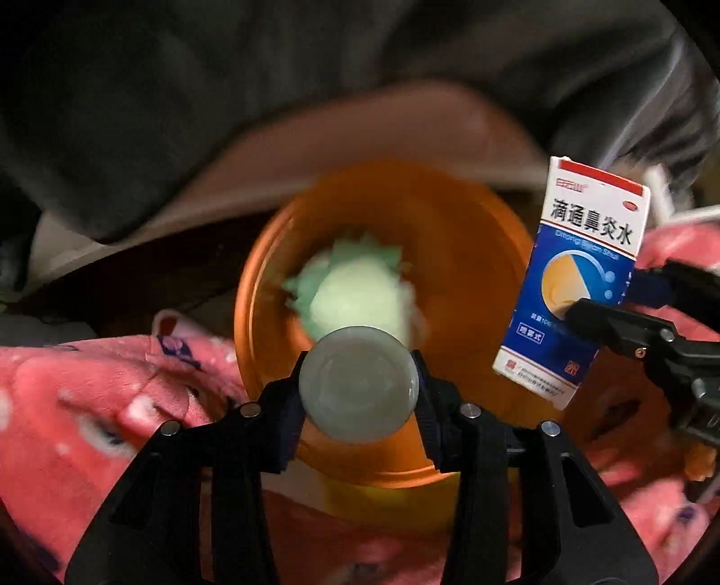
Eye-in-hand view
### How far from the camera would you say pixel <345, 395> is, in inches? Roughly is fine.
3 inches or so.

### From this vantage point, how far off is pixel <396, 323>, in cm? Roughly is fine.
Approximately 29 centimetres.

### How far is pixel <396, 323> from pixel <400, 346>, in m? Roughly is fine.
Straight line: 0.19 metres.

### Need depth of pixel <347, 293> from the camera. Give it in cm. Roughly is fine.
Estimated at 27 centimetres.

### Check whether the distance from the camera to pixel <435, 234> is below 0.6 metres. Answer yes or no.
yes

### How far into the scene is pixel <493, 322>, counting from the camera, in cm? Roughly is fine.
About 25 centimetres.

